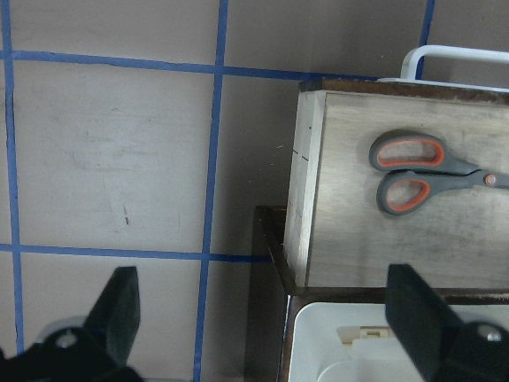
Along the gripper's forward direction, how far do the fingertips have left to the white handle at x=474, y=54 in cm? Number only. 21.4
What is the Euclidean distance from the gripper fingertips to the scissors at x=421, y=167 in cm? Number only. 28.5
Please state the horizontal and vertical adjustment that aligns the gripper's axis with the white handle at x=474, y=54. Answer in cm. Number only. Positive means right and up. [+18.6, +9.3]
